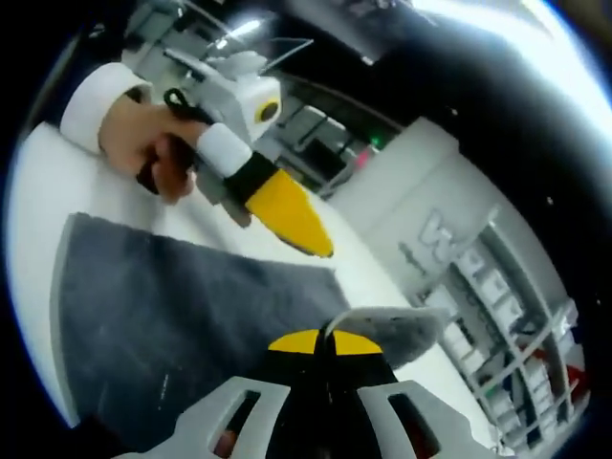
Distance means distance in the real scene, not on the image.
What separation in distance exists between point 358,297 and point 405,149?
9.308 feet

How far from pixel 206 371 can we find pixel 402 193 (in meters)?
2.831

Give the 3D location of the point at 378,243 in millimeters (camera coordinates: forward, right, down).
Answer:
(2664, 814, 104)

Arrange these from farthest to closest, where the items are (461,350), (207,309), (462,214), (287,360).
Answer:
(462,214)
(461,350)
(207,309)
(287,360)

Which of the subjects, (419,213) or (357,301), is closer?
(357,301)

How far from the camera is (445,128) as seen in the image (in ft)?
7.582

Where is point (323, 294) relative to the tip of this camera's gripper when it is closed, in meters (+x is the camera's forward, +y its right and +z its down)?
(0.146, -0.004, 0.026)

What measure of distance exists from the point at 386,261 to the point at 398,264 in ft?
0.536

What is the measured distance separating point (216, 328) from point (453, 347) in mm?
2623

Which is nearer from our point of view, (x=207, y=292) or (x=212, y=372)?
(x=212, y=372)

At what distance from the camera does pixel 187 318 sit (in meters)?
0.105

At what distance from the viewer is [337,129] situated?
12.728ft

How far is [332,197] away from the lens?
3.009m

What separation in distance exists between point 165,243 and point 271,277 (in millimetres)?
114

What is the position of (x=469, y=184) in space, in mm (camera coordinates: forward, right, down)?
(2142, 2095, -715)

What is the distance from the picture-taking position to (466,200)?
7.106 ft

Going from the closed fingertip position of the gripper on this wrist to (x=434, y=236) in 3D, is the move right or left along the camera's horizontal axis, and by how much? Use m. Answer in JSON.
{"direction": "right", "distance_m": 1.508}

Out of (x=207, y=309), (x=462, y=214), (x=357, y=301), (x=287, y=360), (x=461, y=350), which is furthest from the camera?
(x=462, y=214)

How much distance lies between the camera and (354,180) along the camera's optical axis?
9.425 feet

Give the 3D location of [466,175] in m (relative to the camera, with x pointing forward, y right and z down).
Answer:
(2.167, 2.061, -0.842)

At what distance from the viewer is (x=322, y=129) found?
13.247ft

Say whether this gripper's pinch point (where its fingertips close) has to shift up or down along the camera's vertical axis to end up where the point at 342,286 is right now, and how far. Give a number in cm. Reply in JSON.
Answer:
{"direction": "down", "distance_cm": 4.4}

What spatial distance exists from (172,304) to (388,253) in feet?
8.862

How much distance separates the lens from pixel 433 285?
1.978m

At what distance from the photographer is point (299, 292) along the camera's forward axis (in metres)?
0.230

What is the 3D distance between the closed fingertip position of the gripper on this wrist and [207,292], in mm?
95

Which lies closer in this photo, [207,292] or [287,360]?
[287,360]
